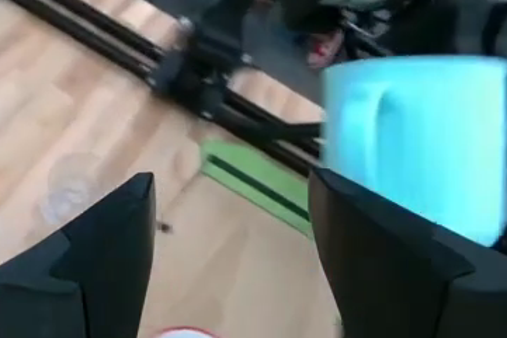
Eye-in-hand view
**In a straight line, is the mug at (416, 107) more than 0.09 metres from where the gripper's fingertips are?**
yes

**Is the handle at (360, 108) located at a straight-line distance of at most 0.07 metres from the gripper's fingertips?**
no

